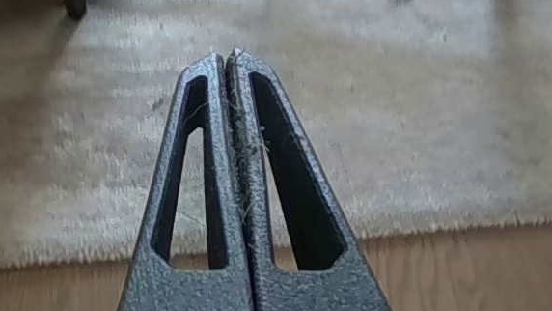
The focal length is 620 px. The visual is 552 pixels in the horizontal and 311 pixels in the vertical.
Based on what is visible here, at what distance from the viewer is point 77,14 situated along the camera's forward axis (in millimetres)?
1007

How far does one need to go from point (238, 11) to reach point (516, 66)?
438mm

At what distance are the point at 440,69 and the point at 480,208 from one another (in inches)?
9.25

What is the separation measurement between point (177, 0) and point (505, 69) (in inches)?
20.97

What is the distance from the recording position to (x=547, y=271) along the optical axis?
0.828 meters

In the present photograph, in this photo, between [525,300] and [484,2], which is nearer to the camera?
[525,300]

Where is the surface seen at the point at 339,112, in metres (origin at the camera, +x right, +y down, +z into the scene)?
(0.088, -0.065, 0.934)

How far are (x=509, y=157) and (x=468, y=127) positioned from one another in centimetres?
6.6

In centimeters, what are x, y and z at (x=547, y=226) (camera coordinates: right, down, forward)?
(33.7, 8.6, 85.9)

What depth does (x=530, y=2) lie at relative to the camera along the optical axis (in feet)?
3.524

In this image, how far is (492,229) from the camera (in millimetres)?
852

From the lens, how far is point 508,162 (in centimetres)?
90.3

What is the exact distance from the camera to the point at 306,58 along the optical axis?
38.89 inches

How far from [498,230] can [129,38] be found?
610 mm

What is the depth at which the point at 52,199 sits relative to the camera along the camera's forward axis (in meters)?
0.828

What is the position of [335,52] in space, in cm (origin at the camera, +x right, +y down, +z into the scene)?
(8.9, -16.4, 99.5)

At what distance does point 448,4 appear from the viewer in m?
1.065

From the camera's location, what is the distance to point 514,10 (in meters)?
1.064

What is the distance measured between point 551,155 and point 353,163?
0.875 ft
